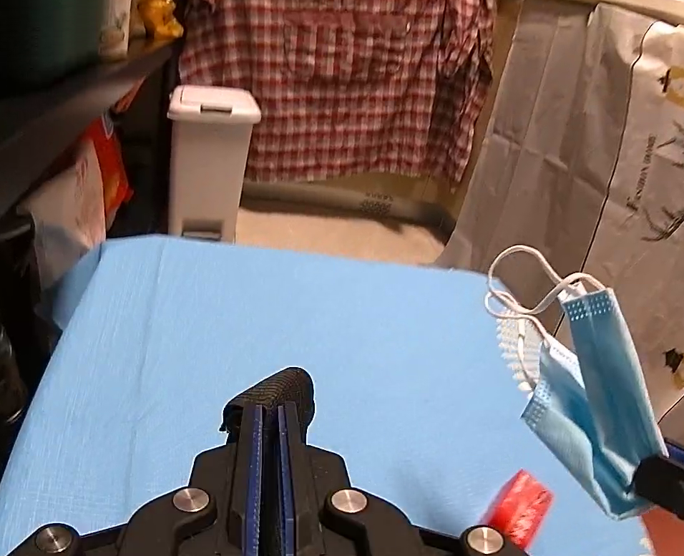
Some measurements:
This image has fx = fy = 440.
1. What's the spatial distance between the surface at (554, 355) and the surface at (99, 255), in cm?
That's roughly 40.0 cm.
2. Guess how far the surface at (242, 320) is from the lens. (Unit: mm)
About 356 mm.
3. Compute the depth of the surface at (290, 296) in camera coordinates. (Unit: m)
It's roughly 0.401 m from the lens.
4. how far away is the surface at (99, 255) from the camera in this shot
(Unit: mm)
Maybe 390 mm.
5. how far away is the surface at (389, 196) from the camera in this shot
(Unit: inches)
Maybe 52.1 in.
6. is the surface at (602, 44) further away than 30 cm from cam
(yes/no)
Yes.
